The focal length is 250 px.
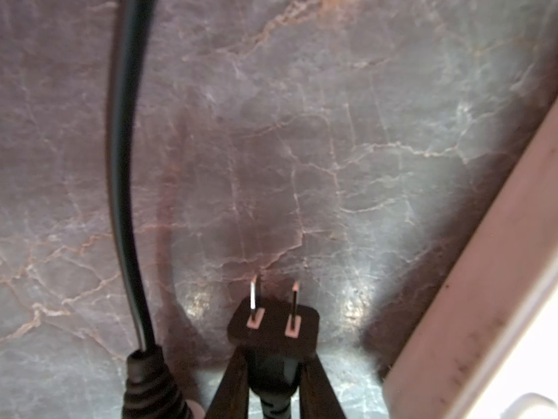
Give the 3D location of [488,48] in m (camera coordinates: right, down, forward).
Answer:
(0.065, -0.047, 0.079)

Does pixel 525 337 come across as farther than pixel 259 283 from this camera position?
No

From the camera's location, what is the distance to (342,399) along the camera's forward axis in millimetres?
101

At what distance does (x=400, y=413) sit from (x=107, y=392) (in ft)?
0.370

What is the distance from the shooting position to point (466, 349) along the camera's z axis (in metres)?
0.070

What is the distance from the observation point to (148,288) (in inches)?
3.68

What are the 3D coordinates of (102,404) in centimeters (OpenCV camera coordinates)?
(-7.4, 7.7, 10.3)

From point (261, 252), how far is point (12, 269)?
9.4 centimetres

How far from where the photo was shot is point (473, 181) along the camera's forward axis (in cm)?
8.6

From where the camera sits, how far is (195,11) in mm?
77

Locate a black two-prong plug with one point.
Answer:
(273,332)

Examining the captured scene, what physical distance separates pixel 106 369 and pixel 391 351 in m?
0.114

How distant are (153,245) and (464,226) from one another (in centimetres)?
11.1

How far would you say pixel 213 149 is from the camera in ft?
0.278

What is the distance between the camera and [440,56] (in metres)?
0.080

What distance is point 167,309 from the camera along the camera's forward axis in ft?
0.311

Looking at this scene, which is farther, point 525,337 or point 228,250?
point 228,250
